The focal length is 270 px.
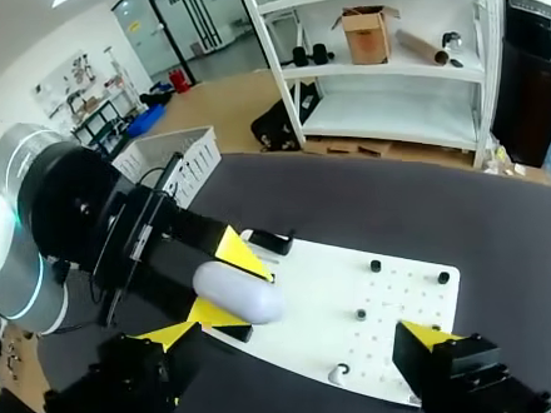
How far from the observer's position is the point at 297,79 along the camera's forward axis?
5.317 feet

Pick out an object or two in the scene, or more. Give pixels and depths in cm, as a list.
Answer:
- case [241,293]: 12.3 cm

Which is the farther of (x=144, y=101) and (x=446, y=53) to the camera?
(x=144, y=101)

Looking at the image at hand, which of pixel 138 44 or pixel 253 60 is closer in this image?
pixel 253 60

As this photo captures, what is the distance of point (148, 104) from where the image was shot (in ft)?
12.707

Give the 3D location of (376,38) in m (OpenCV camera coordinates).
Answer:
(0.424, -0.783, 0.963)

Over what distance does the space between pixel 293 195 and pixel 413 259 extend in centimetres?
20.6

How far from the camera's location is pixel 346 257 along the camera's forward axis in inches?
12.01

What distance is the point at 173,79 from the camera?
385.7cm

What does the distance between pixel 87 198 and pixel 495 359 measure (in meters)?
0.212

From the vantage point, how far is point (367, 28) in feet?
3.017

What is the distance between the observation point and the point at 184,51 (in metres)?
3.570

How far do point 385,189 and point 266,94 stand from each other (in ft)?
8.357

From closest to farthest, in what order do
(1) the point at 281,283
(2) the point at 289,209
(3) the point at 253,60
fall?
(1) the point at 281,283 → (2) the point at 289,209 → (3) the point at 253,60

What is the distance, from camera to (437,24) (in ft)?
3.455

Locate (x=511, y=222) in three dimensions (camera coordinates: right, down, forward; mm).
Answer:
(311, 12, 248)

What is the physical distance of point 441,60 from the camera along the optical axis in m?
0.912

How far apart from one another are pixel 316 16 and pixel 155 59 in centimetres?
369.5
